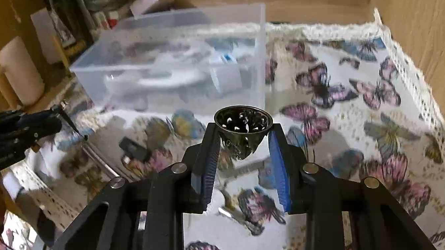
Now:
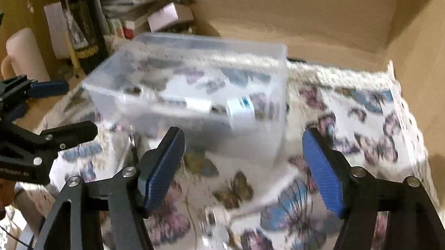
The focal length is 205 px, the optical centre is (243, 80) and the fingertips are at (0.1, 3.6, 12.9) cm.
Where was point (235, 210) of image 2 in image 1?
[229, 169]
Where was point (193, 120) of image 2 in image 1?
[180, 88]
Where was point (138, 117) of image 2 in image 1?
[127, 95]
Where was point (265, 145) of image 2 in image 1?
[254, 100]
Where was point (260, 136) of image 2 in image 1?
[248, 92]
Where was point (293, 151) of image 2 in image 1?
[286, 102]
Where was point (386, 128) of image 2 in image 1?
[383, 73]
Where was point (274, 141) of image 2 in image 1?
[263, 96]
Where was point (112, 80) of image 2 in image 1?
[100, 66]
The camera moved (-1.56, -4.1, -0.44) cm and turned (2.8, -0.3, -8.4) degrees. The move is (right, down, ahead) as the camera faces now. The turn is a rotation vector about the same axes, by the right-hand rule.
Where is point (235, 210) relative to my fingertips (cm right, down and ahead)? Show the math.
Same point in image 1: (229, 169)
Lens distortion: too large to triangulate
Depth ≈ 16.9 cm
Right of the camera ≈ -0.8 cm
Down from the camera ≈ 12.5 cm
From the fingertips = (right, down, depth) - fingertips = (-0.8, 12.5, 16.9) - (0.1, 3.6, 12.9) = (-0.9, 8.9, 4.0) cm
If I closed now, would that point be between the fingertips? no
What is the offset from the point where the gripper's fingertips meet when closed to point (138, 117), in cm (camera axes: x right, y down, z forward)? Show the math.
Same point in image 1: (127, 95)
Lens distortion: too large to triangulate
Depth ≈ 22.5 cm
Right of the camera ≈ -12.9 cm
Down from the camera ≈ 4.5 cm
From the fingertips = (right, down, depth) - fingertips = (-12.9, 4.5, 22.5) - (0.1, 3.6, 12.9) = (-13.0, 0.9, 9.6) cm
If I closed now, would that point be between the fingertips? no
